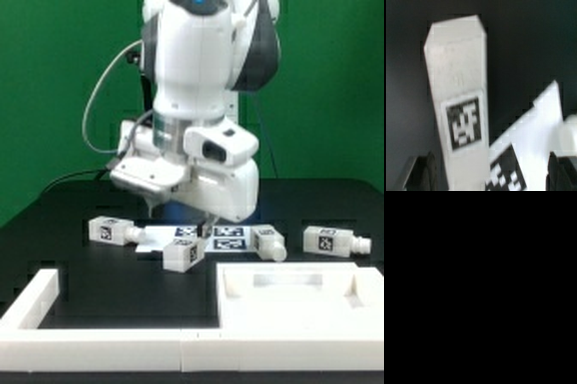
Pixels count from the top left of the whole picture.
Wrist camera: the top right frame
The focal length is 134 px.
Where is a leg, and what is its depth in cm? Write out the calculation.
Pixel: (458, 85)
Endpoints: (434, 104), (487, 102)
Size in the image = sqrt((487 - 434)**2 + (104 - 102)**2) = 53 px
Physical size ~ 3.1 cm
Depth = focal length * physical size / size in the image = 134 * 3.1 / 53 = 7.8 cm
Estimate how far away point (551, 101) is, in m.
0.133
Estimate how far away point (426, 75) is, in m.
0.101
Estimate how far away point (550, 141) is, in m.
0.147
